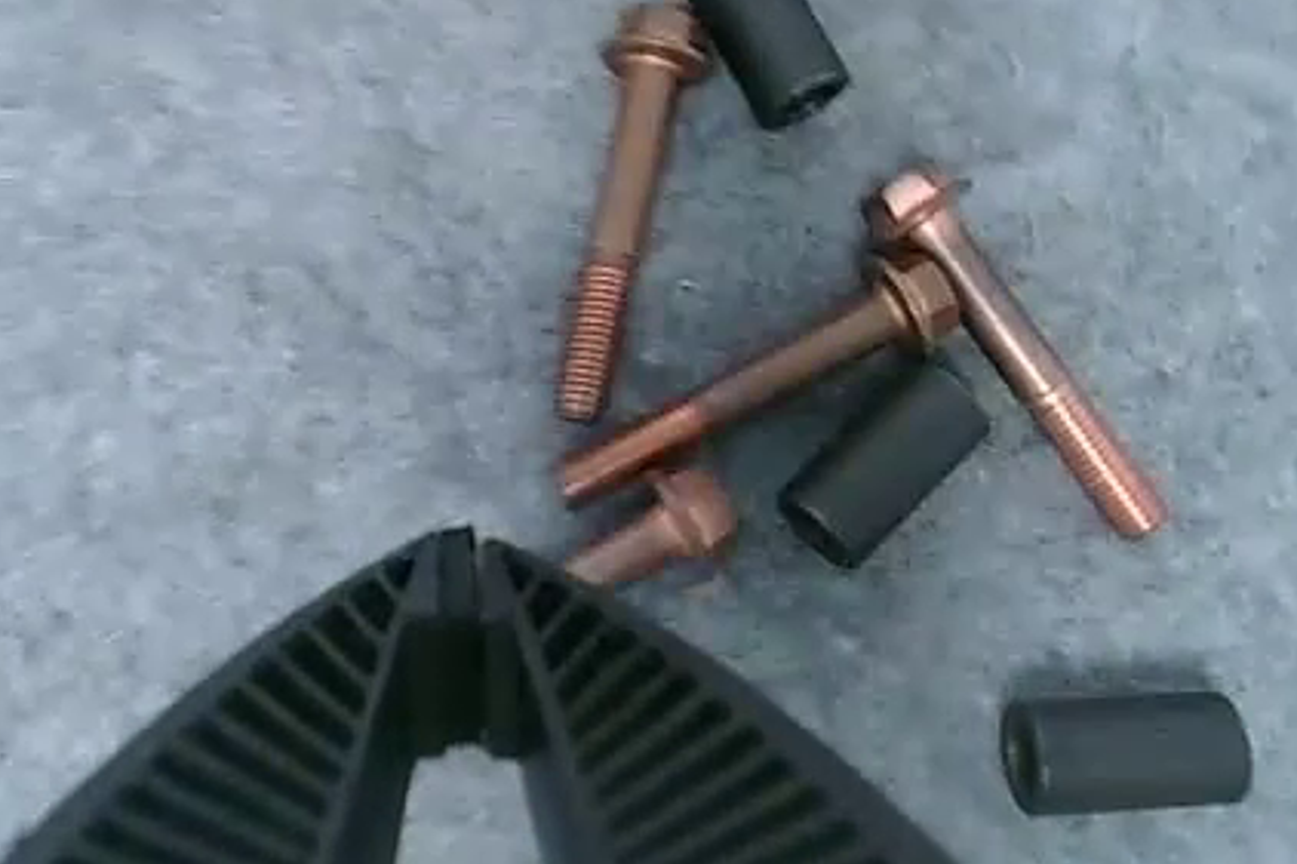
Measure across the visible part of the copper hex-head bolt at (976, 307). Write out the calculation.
Physical size ≈ 7.2 cm
Edge pixels: (895, 183), (1128, 537)
Apparent size = √((1128 - 895)² + (537 - 183)²) = 424 px
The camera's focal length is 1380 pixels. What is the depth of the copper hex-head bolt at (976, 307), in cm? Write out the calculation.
Depth = focal length · physical size / apparent size = 1380 · 7.2 / 424 = 23.4 cm
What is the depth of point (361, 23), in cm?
26.1
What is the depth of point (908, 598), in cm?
23.8
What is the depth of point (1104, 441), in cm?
23.8
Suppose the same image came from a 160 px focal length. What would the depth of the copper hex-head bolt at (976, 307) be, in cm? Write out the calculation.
Depth = focal length · physical size / apparent size = 160 · 7.2 / 424 = 2.7 cm
